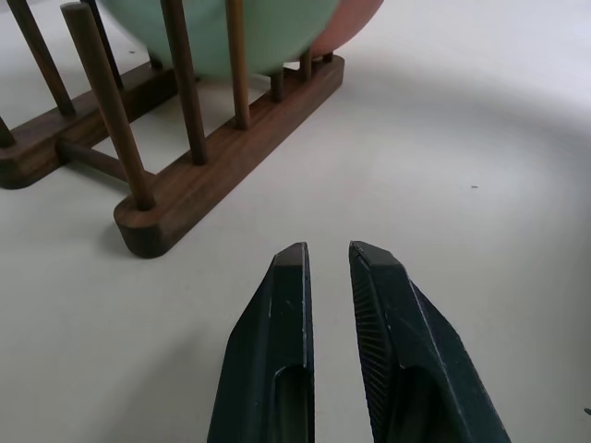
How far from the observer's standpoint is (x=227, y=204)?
8.06 inches

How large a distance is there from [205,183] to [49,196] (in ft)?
0.32

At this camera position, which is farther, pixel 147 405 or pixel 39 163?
pixel 39 163

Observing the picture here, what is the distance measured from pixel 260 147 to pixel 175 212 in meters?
0.07

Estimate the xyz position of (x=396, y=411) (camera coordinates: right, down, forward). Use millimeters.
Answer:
(18, 33, 63)

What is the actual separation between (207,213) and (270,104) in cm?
8.9

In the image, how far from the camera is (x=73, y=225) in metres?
0.19

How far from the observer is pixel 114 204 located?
201 millimetres

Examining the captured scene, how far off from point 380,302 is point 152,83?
0.825 ft

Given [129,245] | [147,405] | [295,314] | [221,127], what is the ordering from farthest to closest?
[221,127] → [129,245] → [147,405] → [295,314]

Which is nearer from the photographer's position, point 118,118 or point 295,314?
point 295,314

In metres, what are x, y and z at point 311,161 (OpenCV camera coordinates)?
(0.010, -0.040, 0.233)

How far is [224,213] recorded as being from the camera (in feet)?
0.66

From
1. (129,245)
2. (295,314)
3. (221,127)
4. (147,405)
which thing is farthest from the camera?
(221,127)

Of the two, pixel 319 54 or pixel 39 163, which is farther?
pixel 319 54

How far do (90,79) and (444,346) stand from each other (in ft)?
0.45

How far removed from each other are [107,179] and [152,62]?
11.1 centimetres

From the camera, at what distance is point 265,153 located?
0.23m

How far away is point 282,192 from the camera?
213 millimetres

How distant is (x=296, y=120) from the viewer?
25.4 cm

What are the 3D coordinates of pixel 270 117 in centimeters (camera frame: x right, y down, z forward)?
(-1.6, -6.7, 23.1)

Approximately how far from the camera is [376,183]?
21.9 centimetres

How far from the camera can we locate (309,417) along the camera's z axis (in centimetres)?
6.2
